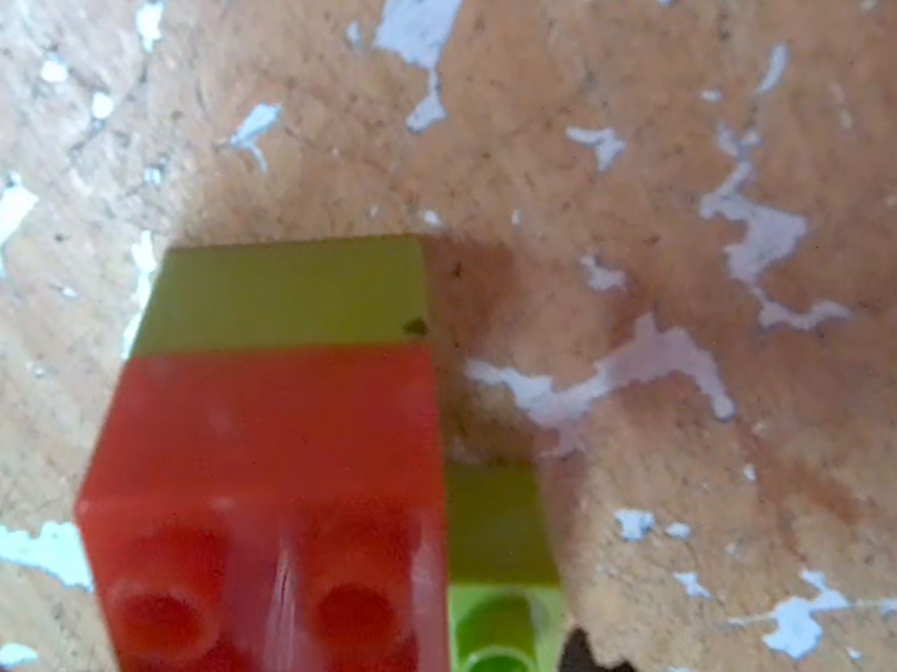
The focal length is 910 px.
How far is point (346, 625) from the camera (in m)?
0.08
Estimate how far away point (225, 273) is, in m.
0.10
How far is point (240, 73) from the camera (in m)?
0.10
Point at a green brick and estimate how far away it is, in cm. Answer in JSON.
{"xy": [290, 291], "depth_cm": 10.0}
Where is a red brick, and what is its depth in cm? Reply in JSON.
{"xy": [277, 538], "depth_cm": 7.7}
